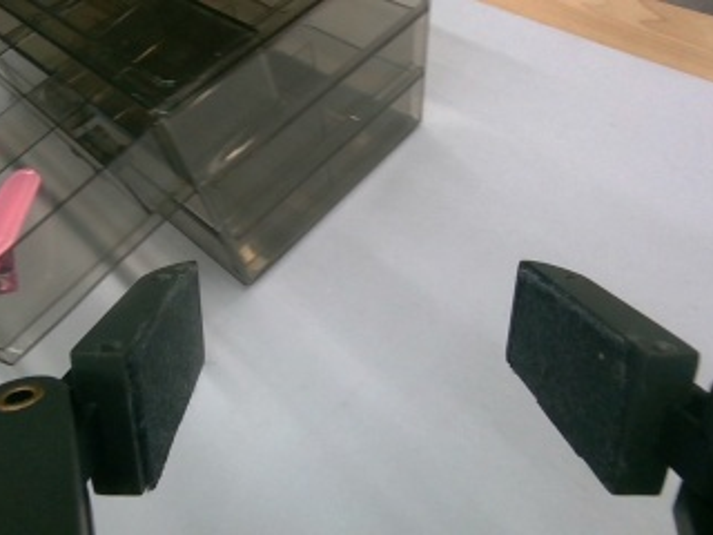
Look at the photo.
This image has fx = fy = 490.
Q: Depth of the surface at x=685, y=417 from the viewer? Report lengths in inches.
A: 2.8 inches
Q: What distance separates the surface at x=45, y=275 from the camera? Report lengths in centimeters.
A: 13.7 centimeters
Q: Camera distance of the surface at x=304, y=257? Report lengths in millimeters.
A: 232 millimeters
